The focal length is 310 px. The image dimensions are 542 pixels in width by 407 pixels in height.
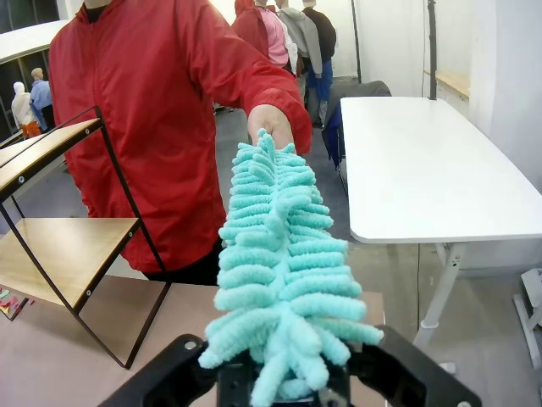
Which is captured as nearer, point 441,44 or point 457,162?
point 457,162

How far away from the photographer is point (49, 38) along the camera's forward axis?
13.795ft

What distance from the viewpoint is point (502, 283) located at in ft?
4.14

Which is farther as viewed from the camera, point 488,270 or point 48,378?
point 488,270

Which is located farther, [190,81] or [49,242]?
[190,81]

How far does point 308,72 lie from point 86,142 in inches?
116.15

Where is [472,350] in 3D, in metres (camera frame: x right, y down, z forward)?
(0.877, 0.607, 1.027)

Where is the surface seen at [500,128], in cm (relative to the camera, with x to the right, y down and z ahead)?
(103.2, -37.3, 105.8)

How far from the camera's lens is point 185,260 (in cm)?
77.5

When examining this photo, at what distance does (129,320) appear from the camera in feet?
1.66

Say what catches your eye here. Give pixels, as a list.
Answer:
- turquoise fluffy duster (276, 271)

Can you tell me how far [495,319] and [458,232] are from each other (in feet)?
3.19

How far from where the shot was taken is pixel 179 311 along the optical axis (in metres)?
0.51

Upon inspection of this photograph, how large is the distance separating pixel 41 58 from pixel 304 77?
5266 millimetres

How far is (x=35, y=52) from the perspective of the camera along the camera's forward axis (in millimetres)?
4046

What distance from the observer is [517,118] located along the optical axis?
1000mm

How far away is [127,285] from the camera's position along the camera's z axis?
59.0cm

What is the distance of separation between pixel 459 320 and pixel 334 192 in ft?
4.63
